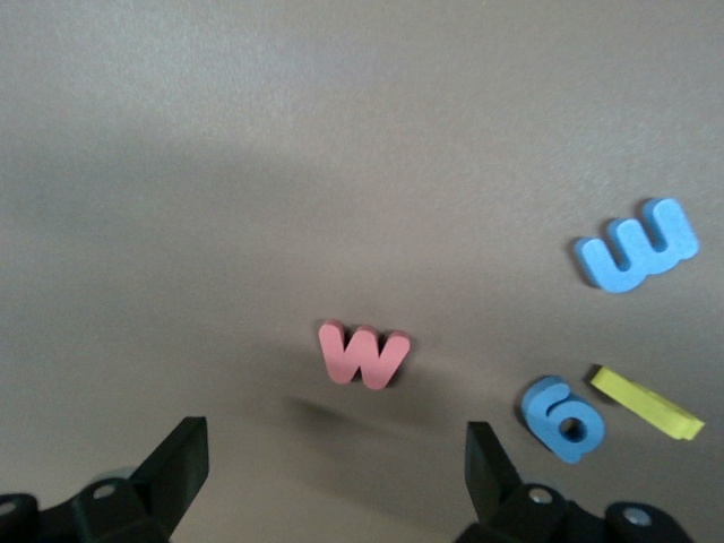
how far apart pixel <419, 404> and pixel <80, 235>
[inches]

6.2

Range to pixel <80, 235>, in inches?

7.2

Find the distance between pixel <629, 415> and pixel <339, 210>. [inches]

5.6

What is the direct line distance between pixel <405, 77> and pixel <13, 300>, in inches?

7.5

